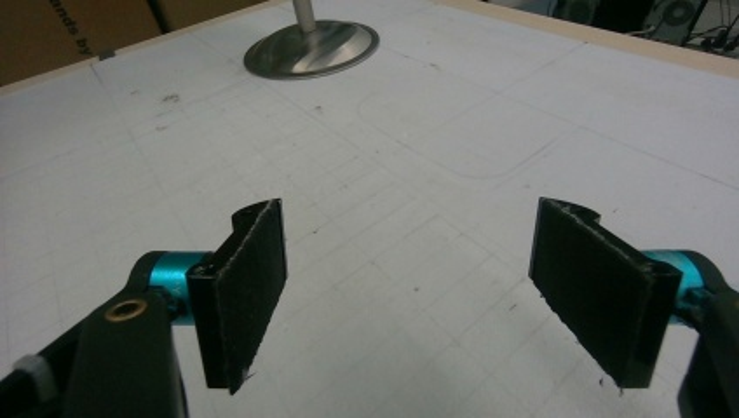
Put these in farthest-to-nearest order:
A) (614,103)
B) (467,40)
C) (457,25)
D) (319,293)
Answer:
(457,25) → (467,40) → (614,103) → (319,293)

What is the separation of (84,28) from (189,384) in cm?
75.1

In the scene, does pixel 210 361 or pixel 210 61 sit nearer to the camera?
pixel 210 361

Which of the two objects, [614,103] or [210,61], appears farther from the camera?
[210,61]

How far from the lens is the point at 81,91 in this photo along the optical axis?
402 mm

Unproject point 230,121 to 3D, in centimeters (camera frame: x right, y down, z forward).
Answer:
(-11.7, -7.4, 32.1)

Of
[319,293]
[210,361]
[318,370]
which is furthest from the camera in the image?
[319,293]

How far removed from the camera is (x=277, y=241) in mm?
96

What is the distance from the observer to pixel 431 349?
16.2cm

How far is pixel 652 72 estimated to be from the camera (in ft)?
0.993

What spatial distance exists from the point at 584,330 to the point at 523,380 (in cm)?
7.9

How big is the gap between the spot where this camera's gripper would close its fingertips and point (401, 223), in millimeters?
104

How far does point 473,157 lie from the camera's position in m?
0.251

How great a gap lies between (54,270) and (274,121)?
17.8 centimetres

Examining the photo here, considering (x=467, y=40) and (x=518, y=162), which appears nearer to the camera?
(x=518, y=162)

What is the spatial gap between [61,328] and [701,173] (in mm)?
358

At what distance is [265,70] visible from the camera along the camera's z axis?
377 mm

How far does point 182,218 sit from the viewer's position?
0.239 meters

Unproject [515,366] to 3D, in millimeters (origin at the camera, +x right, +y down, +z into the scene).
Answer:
(59, 64, 153)

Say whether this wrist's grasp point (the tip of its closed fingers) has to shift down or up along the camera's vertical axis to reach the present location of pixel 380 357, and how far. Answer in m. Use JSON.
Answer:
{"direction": "down", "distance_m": 0.057}

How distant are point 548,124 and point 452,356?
18.8 centimetres

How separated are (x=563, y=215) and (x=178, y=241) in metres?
0.210

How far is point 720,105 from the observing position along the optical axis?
26.2 cm

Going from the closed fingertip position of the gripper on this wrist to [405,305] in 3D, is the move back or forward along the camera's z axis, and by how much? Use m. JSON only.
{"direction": "forward", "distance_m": 0.066}

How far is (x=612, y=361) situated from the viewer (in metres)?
0.075

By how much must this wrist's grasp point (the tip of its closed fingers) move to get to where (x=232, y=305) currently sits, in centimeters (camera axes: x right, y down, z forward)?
(-3.4, 1.1, -4.3)

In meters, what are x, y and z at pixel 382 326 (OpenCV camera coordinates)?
(0.006, 0.054, 0.172)
